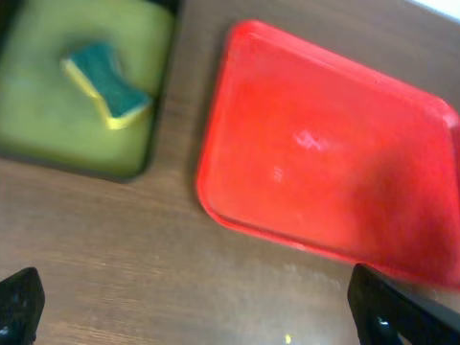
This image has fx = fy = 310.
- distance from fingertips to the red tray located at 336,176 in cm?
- 36.5 cm
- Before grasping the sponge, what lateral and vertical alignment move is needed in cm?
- left by 11.3 cm, then up by 2.7 cm
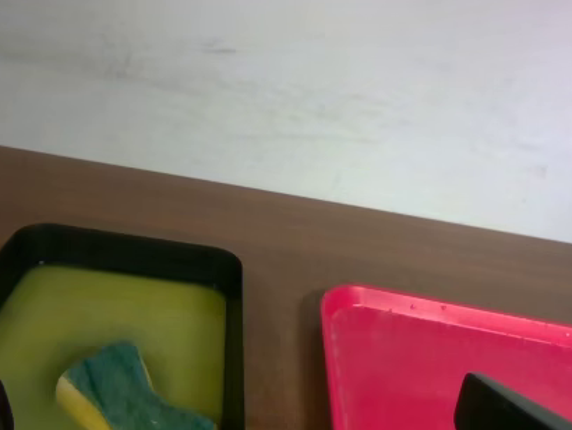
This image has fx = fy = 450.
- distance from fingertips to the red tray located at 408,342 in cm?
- 33.3 cm
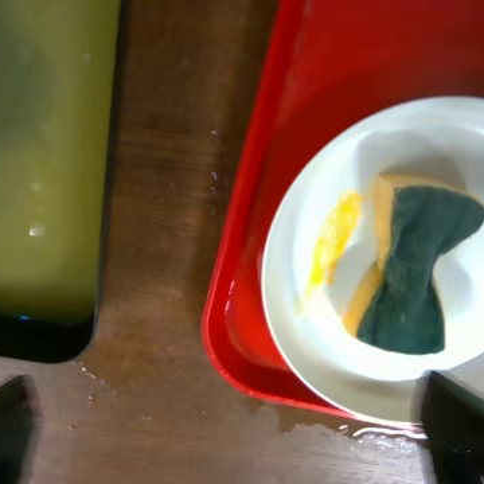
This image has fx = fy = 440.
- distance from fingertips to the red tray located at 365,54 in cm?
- 20.4 cm
